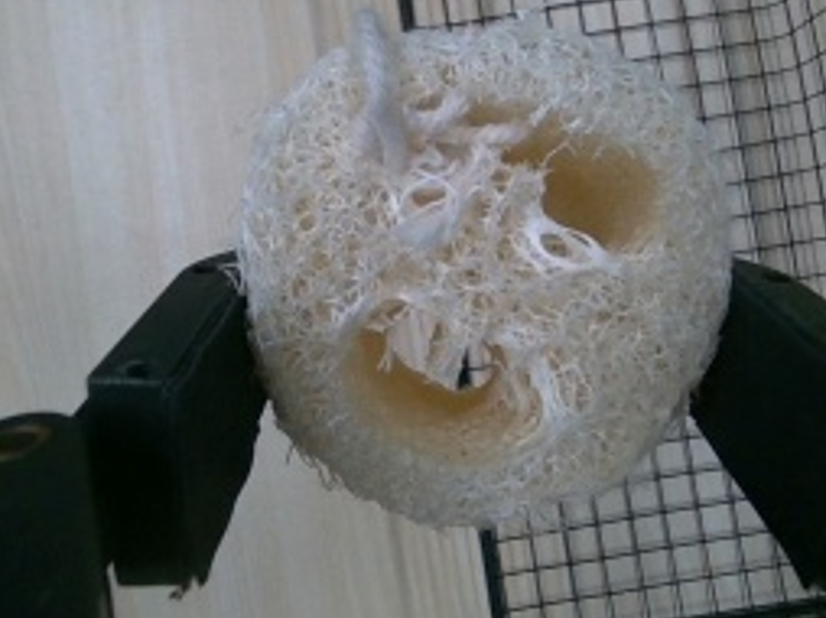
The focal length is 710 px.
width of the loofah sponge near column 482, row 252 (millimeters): 49
